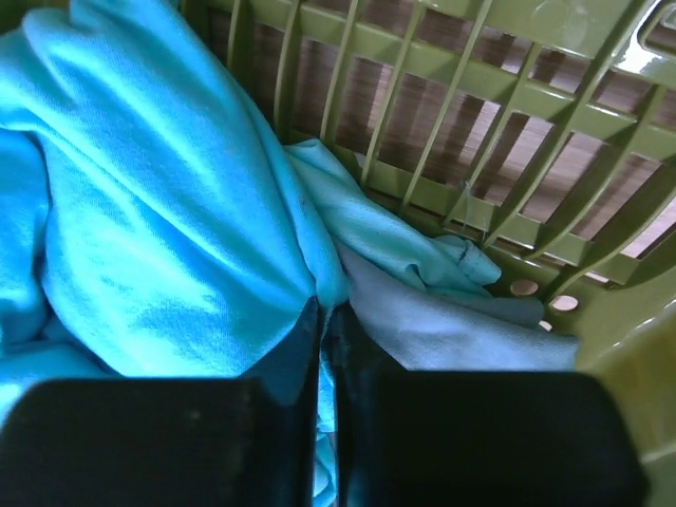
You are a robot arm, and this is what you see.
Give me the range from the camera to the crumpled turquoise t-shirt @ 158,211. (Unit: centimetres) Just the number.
12.2

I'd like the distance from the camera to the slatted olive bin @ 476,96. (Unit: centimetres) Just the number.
11.6

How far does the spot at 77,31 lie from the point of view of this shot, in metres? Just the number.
0.110

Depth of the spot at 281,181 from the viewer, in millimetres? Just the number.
130

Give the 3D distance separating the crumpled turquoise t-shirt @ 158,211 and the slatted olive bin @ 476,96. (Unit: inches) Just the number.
3.8

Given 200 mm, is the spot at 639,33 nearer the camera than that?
yes

